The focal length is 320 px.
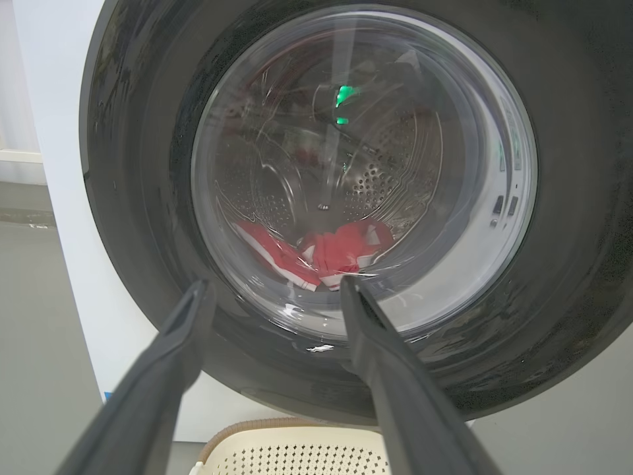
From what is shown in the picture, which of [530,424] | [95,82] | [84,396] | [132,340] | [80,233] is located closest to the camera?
[95,82]

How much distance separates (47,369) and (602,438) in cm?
102.9

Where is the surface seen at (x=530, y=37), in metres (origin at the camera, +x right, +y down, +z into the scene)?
(0.151, -0.141, 0.232)

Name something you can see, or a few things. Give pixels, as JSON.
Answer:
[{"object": "window", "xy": [367, 179]}, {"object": "clothes", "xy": [328, 254]}]

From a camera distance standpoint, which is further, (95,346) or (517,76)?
(95,346)

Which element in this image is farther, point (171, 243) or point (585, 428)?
point (585, 428)

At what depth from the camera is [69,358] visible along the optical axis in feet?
1.778

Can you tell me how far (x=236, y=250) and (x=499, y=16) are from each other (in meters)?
0.294

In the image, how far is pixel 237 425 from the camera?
15.80 inches

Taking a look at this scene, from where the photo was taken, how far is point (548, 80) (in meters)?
0.246

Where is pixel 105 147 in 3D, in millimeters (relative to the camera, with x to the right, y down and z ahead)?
(-161, -69, 230)

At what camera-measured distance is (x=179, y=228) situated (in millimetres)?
286

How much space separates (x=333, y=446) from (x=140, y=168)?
0.425 metres

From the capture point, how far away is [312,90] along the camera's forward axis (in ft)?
0.955

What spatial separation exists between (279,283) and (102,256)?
0.183m

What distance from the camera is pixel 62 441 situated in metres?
0.436

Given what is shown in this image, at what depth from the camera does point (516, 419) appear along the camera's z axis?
25.42 inches

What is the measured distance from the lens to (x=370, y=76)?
0.289 metres
